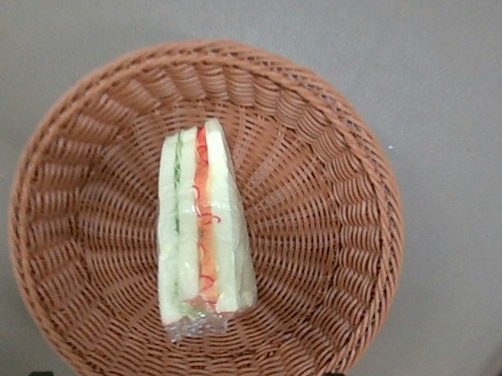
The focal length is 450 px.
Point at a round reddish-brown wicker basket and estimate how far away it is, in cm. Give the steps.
Position in the image: (339, 171)
Opposite edges: (9, 231), (403, 231)
Size in the image = 403 - 9 = 394 px
Physical size ≈ 29.0 cm
Depth = focal length * physical size / size in the image = 450 * 29.0 / 394 = 33.1 cm
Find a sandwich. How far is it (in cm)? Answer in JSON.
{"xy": [204, 231], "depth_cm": 28.3}
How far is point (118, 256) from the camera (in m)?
0.383
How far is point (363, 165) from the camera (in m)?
0.307
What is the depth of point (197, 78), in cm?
32.2
